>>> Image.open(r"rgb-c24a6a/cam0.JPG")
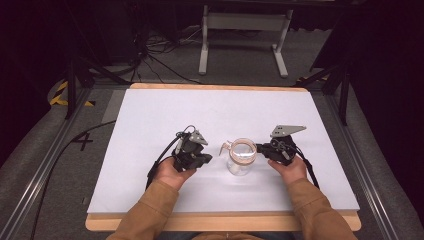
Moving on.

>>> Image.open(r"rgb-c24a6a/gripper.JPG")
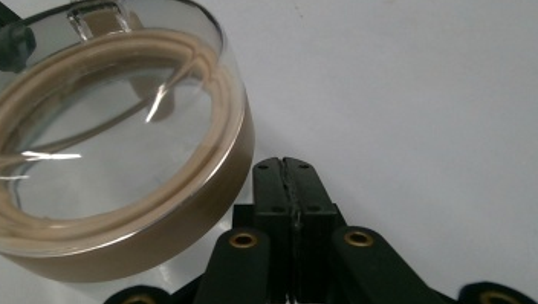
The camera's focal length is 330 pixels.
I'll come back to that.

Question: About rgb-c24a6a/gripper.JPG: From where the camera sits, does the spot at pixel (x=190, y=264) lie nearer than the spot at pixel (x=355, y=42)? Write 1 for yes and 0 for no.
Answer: 1

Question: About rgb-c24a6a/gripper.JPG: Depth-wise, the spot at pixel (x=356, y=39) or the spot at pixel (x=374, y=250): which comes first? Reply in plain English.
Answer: Out of the spot at pixel (x=356, y=39) and the spot at pixel (x=374, y=250), closest to the camera is the spot at pixel (x=374, y=250).

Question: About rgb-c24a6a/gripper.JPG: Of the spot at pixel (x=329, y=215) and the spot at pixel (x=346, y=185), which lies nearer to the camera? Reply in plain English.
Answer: Of the spot at pixel (x=329, y=215) and the spot at pixel (x=346, y=185), the lower depth value goes to the spot at pixel (x=329, y=215).

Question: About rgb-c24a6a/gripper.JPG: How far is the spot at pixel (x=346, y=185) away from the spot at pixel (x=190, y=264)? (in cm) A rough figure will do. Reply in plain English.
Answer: Between the spot at pixel (x=346, y=185) and the spot at pixel (x=190, y=264), the distance is 9 cm.

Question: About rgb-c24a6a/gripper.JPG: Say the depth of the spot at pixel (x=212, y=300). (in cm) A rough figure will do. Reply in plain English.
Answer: The scene depth at the spot at pixel (x=212, y=300) is 5 cm.

